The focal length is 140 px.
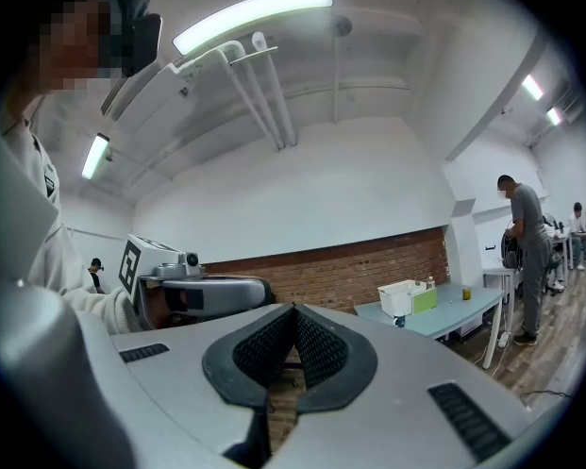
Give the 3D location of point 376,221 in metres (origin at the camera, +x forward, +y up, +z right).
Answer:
(1.366, 0.137, 0.871)

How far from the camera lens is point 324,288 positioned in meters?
1.502

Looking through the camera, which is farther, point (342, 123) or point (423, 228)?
point (342, 123)

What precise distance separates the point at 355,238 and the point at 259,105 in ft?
5.708

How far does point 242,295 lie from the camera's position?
0.114m

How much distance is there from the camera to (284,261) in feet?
5.367

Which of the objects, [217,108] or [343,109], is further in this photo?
[343,109]

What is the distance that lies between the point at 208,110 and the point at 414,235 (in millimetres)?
2980

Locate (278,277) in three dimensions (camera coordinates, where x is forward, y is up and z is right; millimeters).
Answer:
(1619, -505, -165)

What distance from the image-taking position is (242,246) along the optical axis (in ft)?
5.325

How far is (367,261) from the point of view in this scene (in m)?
1.451

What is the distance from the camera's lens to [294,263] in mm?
1609

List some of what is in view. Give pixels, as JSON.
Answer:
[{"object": "person", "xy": [528, 255]}, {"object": "green box", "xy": [424, 297]}]

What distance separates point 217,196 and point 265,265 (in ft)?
3.819

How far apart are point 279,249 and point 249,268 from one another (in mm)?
505

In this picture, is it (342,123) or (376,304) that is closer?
(376,304)

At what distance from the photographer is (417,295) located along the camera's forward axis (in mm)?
837

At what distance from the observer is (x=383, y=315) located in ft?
3.265
